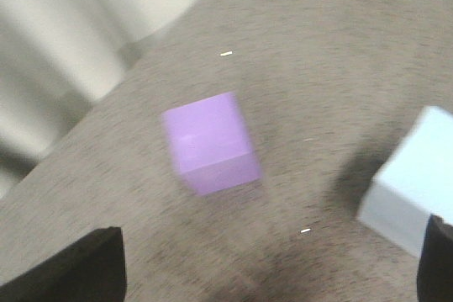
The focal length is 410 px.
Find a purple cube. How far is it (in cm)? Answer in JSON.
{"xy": [212, 150], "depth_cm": 31.9}
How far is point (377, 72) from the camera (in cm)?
40.0
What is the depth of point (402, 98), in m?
0.386
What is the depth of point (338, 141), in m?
0.376
